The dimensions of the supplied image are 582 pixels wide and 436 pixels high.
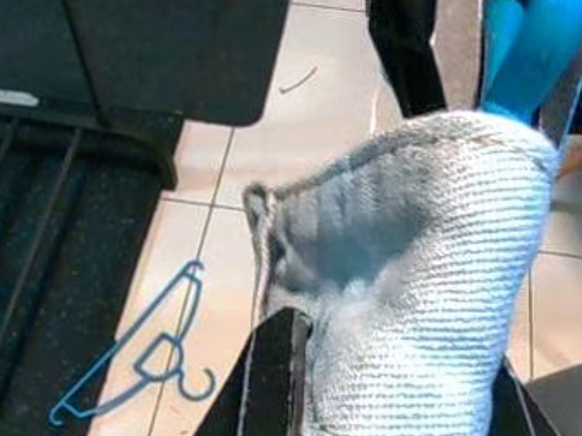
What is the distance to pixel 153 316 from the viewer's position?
40.35 inches

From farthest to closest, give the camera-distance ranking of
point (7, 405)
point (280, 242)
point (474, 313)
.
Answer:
point (7, 405), point (280, 242), point (474, 313)

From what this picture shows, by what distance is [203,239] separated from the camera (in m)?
1.104

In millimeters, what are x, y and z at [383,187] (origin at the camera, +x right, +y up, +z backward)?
(10, 3, -77)

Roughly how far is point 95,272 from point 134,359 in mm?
155

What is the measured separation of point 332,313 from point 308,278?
14 mm

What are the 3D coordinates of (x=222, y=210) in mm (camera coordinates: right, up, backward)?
(-111, 11, -1137)

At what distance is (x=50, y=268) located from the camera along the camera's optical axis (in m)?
1.057

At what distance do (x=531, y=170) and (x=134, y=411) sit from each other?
3.120 feet

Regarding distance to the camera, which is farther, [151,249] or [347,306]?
[151,249]

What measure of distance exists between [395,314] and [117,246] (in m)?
1.047

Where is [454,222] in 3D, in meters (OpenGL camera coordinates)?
(0.016, -0.001, -0.069)

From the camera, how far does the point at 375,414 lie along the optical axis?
0.066 m

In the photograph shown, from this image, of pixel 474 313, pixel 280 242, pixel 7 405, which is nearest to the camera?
pixel 474 313

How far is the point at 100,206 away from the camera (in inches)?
44.08

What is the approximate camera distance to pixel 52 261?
3.492ft

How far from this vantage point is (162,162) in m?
1.114

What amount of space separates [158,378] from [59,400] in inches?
5.31

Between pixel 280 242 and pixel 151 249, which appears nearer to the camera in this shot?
pixel 280 242

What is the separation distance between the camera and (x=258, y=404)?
0.075 m

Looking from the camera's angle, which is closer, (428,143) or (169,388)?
(428,143)

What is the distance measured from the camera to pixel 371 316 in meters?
0.074
